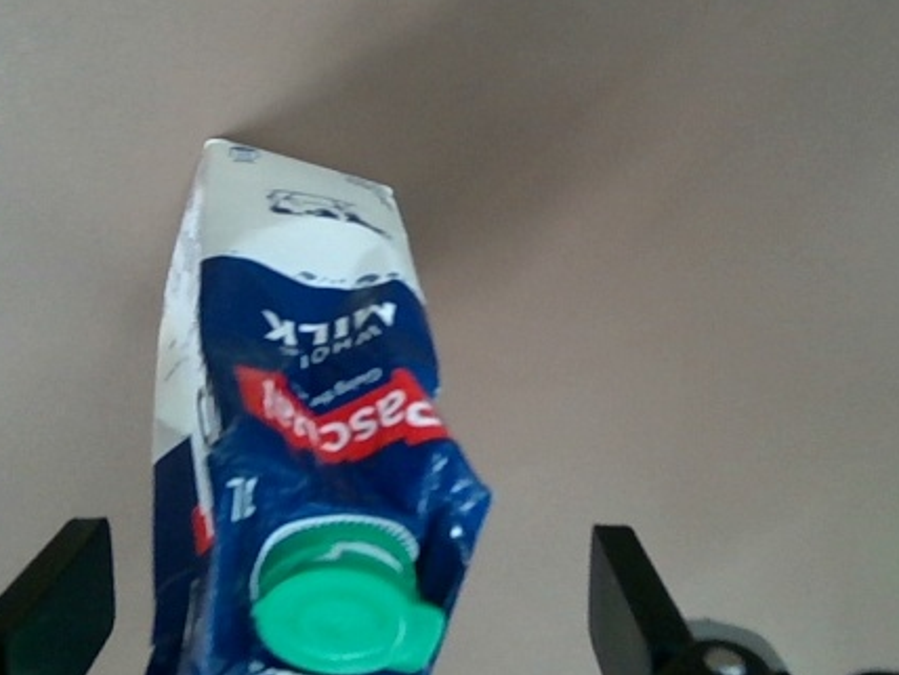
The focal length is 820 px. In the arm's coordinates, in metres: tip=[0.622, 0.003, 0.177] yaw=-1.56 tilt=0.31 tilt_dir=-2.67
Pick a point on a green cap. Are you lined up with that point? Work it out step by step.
Green cap: pixel (339, 608)
Where the gripper would land: (359, 545)
Gap right in the image ≈ -0.005 m
Gap up in the image ≈ -0.002 m
Image right, in the arm's axes = (cos(yaw), sin(yaw)) = (cos(-1.56), sin(-1.56)) = (0.011, -1.000)
Image up, in the arm's axes = (-sin(yaw), cos(yaw)) = (1.000, 0.011)
Move = gap right × image right + gap up × image up = -0.005 × (0.011, -1.000) + (-0.002) × (1.000, 0.011) = (-0.002, 0.005) m
Goal = tip + move = (0.622, 0.003) + (-0.002, 0.005) = (0.620, 0.008) m
Distance to move = √((-0.002)² + 0.005²) = 0.005 m
Lined up (within 0.02 m)? 0.005 < 0.02, so yes
